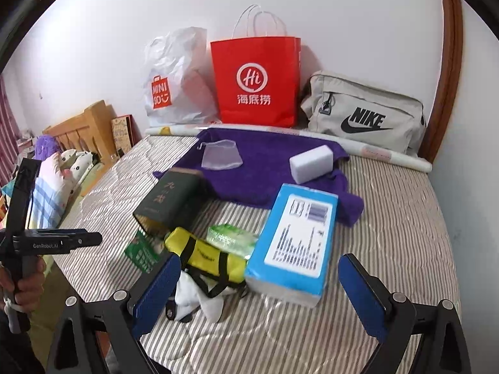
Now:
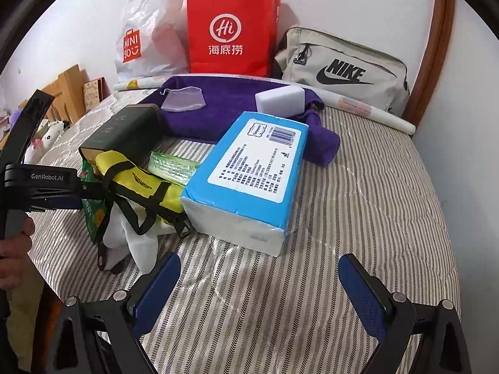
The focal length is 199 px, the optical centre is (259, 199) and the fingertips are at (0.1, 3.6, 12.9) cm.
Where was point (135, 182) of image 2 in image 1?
[203, 258]
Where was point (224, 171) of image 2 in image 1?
[276, 253]
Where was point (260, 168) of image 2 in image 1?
[303, 248]
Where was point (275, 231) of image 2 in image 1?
[315, 297]
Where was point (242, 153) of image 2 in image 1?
[288, 234]
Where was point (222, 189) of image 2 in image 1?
[276, 269]
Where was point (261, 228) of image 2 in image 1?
[304, 295]
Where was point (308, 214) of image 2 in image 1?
[336, 272]
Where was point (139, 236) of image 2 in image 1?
[210, 298]
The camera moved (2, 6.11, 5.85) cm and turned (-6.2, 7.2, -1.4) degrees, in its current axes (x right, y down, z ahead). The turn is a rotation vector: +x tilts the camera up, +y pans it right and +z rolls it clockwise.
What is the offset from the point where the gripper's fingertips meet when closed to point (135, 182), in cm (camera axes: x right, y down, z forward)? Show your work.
Match in image 1: (203, 258)
Lens distortion: too large to triangulate
Estimated depth ≈ 15.6 cm
Right of the camera ≈ -11.4 cm
Down from the camera ≈ -1.6 cm
Offset = (right, down, depth) - fingertips = (-11.4, -1.6, 15.6) - (0.1, 3.6, 12.9) = (-11.5, -5.2, 2.7) cm
Would the fingertips close on that exact spot? no
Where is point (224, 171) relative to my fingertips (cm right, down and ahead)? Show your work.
Match in image 1: (276, 253)
Lens distortion: small
With the camera's turn undone = (276, 253) rotated by (6.2, -7.2, 1.4) degrees = (250, 230)
Shift in y = 230 - 171 = 59 px
Pixels from centre = 230 - 199 = 31 px
Depth = (focal length * move down - pixels from centre * move ahead) / shift = (199 * 6.11 - 31 * 5.85) / 59 = (1215.89 - 181.35) / 59 = 1034.54 / 59 = 17.5 cm
Right of the camera = (x - centre x) * depth / focal length = (224 - 259) * 17.5 / 199 = -3.1 cm
Down from the camera = (y - centre y) * depth / focal length = (171 - 199) * 17.5 / 199 = -2.5 cm
Offset = (right, down, depth) - fingertips = (-3.1, -2.5, 17.5) - (0.1, 3.6, 12.9) = (-3.2, -6.1, 4.6) cm
Would the fingertips close on that exact spot? no
